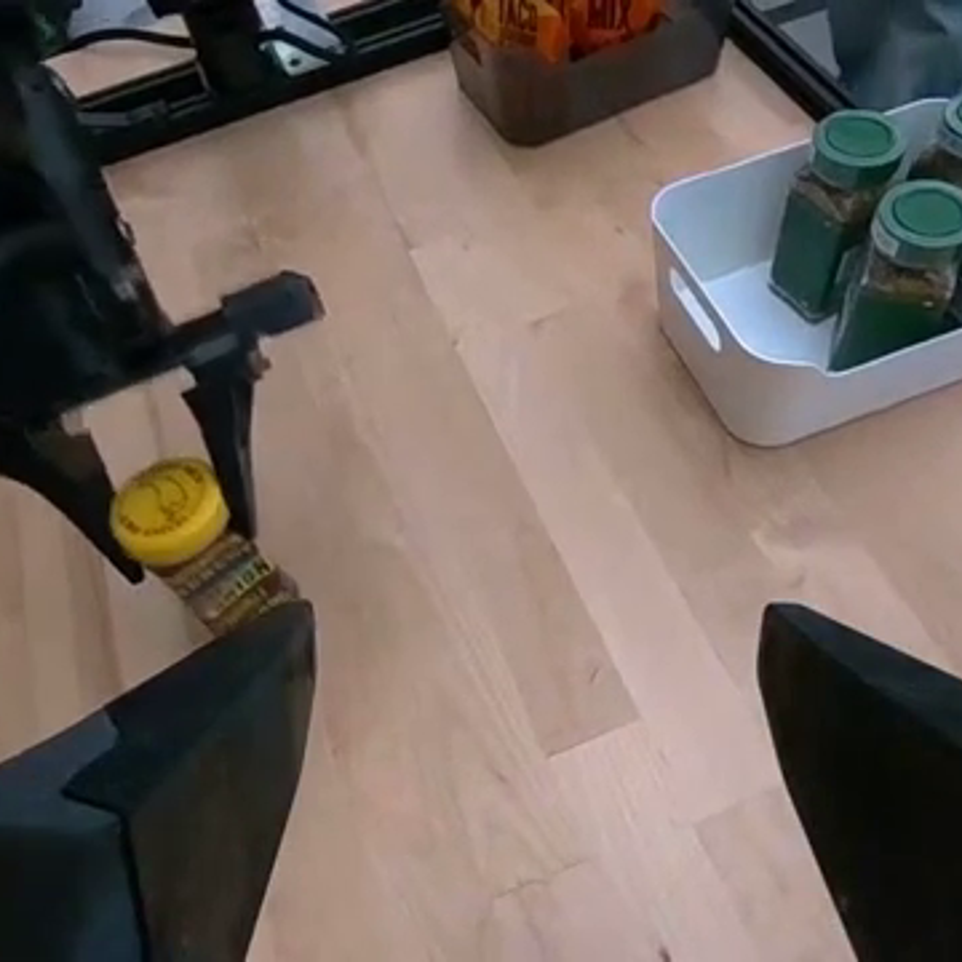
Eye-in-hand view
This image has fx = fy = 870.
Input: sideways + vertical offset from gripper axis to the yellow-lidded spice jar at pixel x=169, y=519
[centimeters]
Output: 12.7cm to the left / 8.2cm down.
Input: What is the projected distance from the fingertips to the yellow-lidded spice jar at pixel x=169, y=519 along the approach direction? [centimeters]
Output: 23.0cm.
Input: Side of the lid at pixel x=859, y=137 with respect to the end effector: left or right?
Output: Right.
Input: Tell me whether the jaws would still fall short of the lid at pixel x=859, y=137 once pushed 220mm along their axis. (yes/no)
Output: Yes.
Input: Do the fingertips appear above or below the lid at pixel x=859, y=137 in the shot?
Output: Below.
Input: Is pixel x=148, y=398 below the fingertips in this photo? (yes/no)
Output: No.
